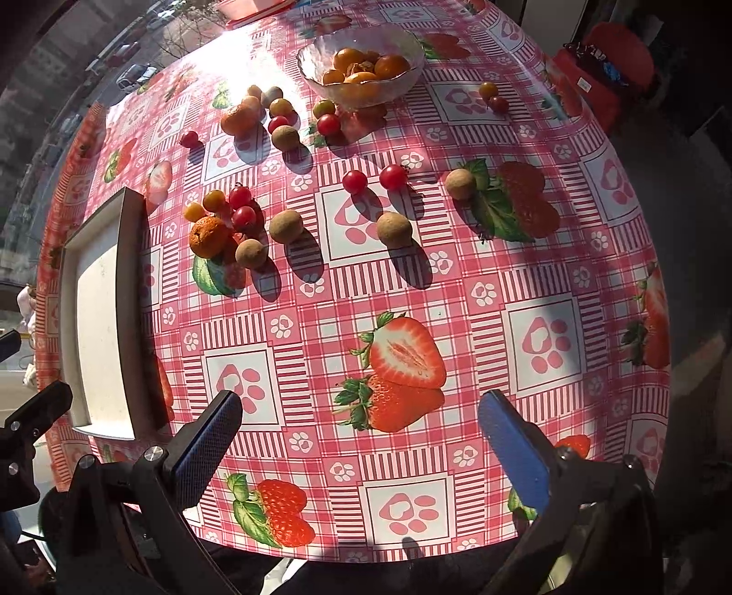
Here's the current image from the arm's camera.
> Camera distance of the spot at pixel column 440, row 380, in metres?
0.20m.
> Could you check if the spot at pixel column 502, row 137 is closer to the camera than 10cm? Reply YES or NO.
NO.
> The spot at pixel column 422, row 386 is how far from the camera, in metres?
0.20m.
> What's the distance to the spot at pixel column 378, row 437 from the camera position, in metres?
0.20m.
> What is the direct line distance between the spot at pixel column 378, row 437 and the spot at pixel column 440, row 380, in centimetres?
6cm.
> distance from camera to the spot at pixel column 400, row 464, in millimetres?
194mm.
